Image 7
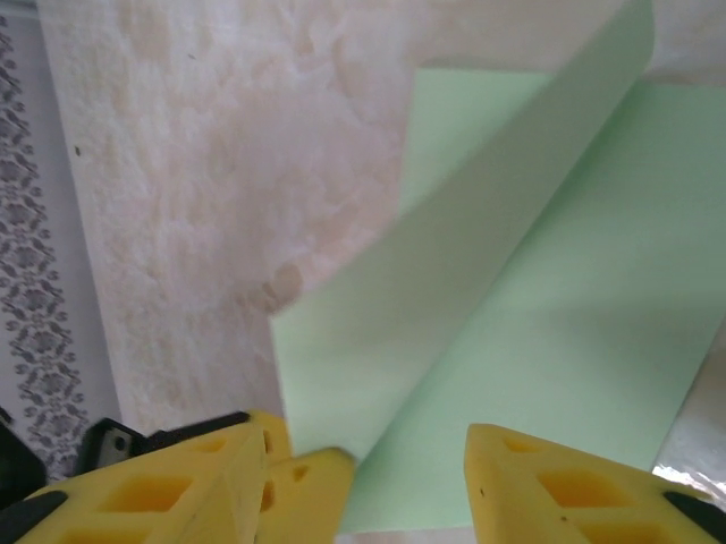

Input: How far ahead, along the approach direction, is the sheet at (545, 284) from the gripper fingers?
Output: 3.6 centimetres
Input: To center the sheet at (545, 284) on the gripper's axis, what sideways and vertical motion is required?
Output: right by 4.7 centimetres, up by 1.9 centimetres
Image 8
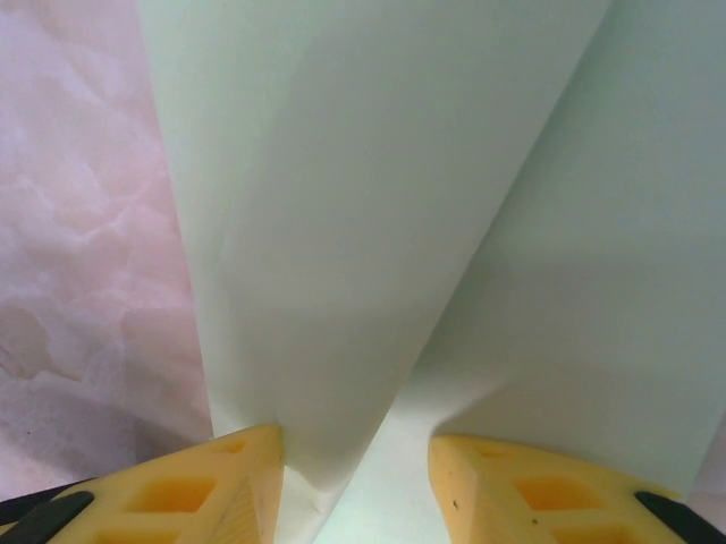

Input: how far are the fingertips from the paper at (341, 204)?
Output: 5.2 centimetres
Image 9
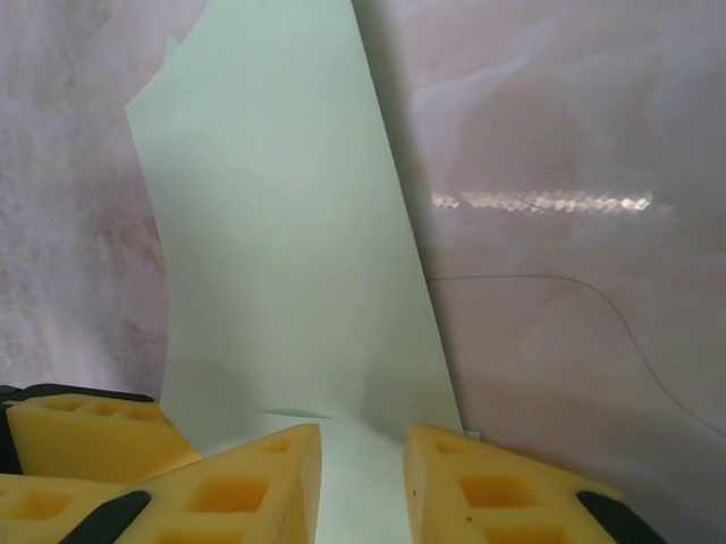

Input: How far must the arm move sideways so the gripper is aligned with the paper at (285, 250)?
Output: left by 1.9 centimetres
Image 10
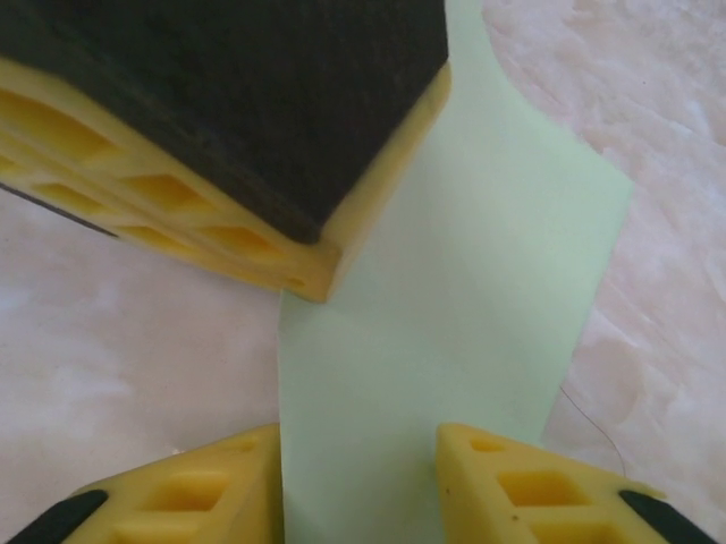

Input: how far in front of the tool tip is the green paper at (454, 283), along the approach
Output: 4.4 centimetres
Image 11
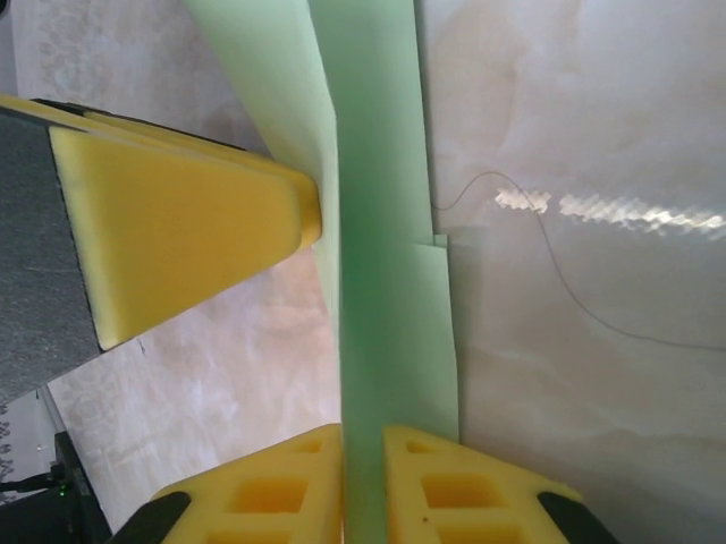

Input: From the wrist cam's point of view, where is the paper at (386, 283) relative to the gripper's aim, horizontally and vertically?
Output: right by 0.4 centimetres, up by 3.2 centimetres
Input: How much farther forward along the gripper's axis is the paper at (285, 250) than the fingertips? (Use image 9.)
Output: 3.1 centimetres
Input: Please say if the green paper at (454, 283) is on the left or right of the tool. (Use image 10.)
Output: right
